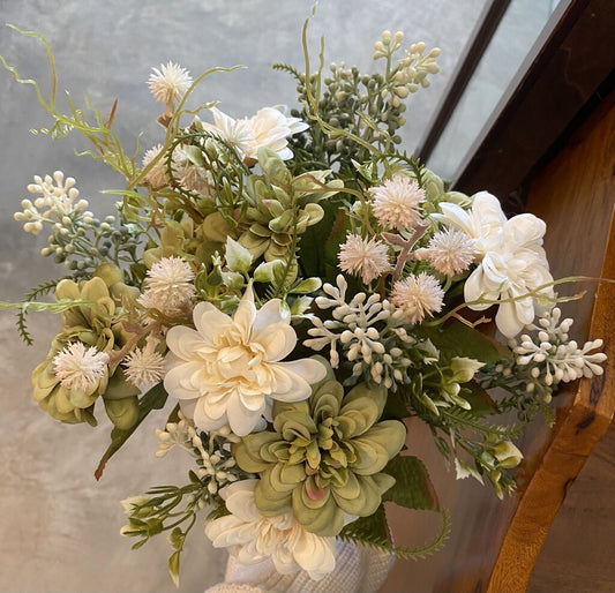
1.7 in wide hole, the cream dahlia flower seen at (237, 365) pass or not
Yes or no?
Answer:
No
Can you tell how far the cream dahlia flower seen at (237, 365) is from the camera?
Answer:
21.3 in
